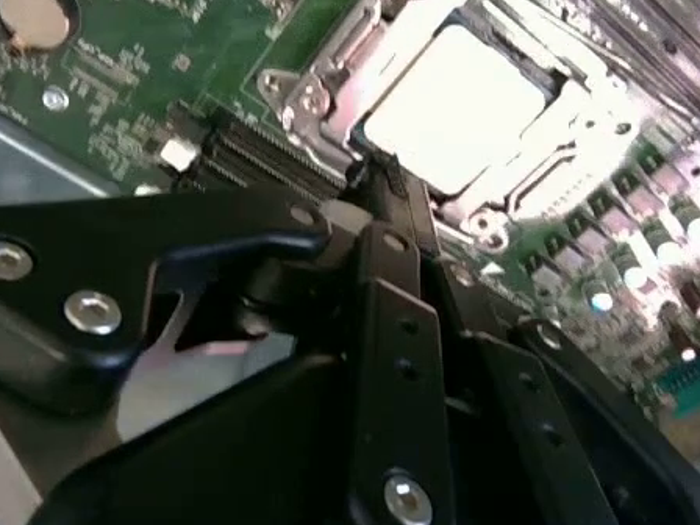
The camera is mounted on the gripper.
Work out which of the surface at (175, 224) and the cpu seen at (457, 105) is closer to the camera.
The surface at (175, 224).

How far back from the lens is the socket seen at (313, 88)?
18.3 cm.

Identify the one closer to the camera: the surface at (352, 277) or the surface at (155, 185).
The surface at (352, 277).

Guess how far the surface at (605, 116) is from the lens.
18.7 cm.

